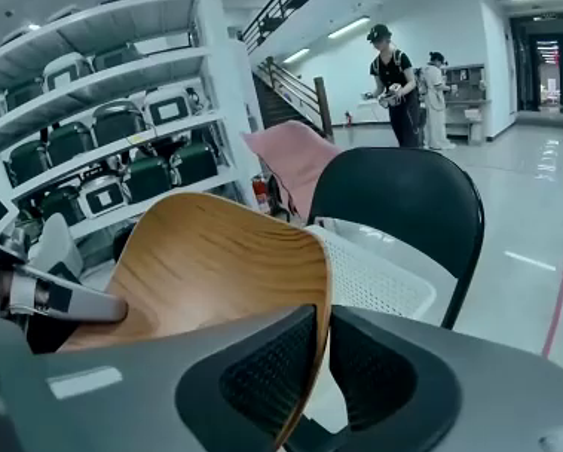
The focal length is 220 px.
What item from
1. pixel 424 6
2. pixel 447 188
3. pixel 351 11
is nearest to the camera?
pixel 447 188

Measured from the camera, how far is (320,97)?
3.906m

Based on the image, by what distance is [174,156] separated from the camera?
4.553 feet

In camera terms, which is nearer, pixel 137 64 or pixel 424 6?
pixel 137 64

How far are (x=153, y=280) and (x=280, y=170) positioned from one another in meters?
1.043

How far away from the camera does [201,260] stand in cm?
21.2

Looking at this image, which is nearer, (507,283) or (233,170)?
(507,283)

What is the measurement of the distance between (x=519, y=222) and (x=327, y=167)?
154.3cm

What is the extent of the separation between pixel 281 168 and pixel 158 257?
101.6cm

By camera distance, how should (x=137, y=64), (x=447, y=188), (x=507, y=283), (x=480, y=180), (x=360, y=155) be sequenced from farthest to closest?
(x=480, y=180), (x=137, y=64), (x=507, y=283), (x=360, y=155), (x=447, y=188)

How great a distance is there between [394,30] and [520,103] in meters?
3.525

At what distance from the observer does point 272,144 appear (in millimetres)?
1050

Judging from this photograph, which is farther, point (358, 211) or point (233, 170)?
point (233, 170)

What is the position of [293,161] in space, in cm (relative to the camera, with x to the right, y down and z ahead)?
(5.4, -32.0, 108.8)

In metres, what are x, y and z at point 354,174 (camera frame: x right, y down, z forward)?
(0.169, -0.119, 0.495)

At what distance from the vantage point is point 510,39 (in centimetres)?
213.4

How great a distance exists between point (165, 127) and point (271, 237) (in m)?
1.389

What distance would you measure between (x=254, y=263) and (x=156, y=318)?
126mm

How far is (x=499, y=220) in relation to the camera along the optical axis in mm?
1111

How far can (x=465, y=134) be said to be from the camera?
2.662 meters

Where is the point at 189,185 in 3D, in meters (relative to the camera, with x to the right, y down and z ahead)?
(-0.614, -0.257, 1.457)

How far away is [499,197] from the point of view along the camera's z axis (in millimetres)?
1311

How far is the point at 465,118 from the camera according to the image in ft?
7.738
